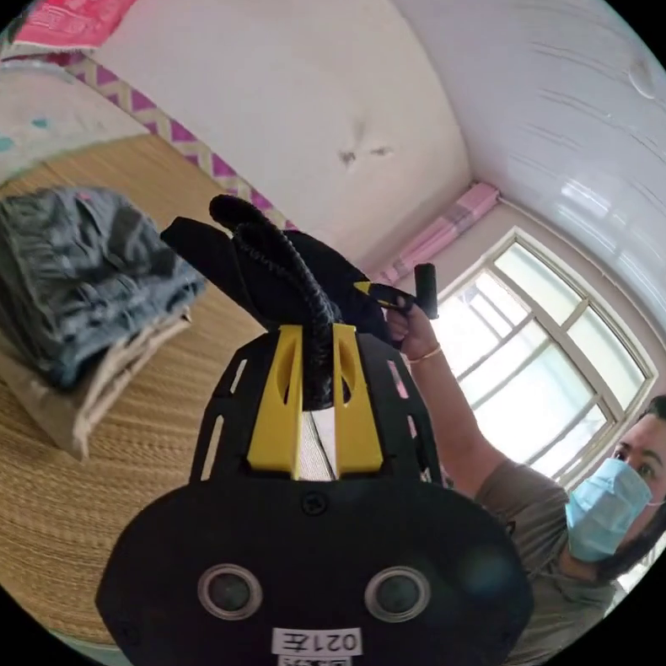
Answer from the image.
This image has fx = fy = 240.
The 3D distance between pixel (523, 302) and pixel (197, 336) comes to 3.39 metres.
Pixel (197, 336) sits 0.60 metres from the camera.
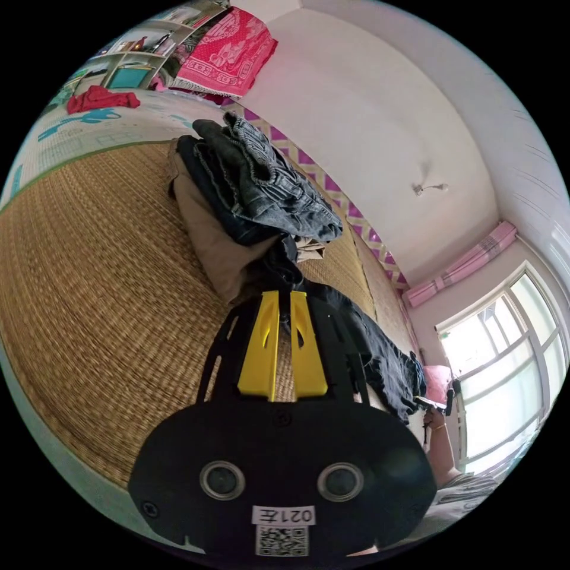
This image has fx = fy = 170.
The 3D distance between pixel (247, 158) and pixel (310, 160) comes to 2.36 metres.
Pixel (310, 160) sits 1.94 metres from the camera.
